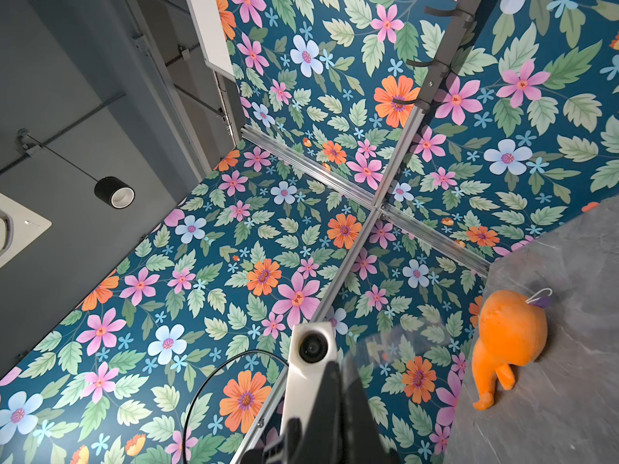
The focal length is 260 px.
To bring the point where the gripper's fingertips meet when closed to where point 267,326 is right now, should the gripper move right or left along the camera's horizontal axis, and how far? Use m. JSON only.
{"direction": "left", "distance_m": 0.117}

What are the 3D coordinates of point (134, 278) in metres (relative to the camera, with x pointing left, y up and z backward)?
(0.488, -0.120, -0.785)

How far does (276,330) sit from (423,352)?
16.02 inches

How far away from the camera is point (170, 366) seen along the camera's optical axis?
693mm

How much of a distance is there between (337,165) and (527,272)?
570 millimetres

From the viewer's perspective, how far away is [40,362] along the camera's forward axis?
0.71 meters

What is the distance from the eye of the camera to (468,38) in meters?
0.41

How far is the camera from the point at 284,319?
712mm

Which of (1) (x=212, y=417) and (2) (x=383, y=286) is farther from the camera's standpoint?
(2) (x=383, y=286)

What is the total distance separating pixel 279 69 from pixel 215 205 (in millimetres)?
420

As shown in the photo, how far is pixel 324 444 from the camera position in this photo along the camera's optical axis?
63 mm

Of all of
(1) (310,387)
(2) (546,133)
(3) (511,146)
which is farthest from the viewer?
(3) (511,146)

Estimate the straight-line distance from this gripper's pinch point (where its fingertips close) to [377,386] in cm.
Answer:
67.6

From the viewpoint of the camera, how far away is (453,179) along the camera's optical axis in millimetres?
628

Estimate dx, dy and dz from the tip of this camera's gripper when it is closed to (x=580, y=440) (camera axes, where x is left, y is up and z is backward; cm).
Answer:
(-34.3, -20.7, -21.6)

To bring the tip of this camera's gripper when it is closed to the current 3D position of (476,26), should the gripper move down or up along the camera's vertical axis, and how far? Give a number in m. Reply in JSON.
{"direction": "up", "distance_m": 0.361}

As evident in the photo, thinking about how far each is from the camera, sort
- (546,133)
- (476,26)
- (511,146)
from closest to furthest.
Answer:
1. (476,26)
2. (546,133)
3. (511,146)

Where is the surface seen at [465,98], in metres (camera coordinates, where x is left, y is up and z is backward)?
(-0.309, 0.247, -0.480)

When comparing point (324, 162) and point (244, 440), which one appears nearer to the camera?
point (244, 440)

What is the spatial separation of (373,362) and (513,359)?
0.34 meters

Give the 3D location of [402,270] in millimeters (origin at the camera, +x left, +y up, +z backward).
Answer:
(-294, -112, -787)

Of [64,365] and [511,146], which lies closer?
[511,146]

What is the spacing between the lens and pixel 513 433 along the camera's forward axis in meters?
0.41

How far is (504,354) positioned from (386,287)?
355mm

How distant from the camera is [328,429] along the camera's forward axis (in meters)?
0.07

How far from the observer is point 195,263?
781mm

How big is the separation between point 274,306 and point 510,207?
2.123ft
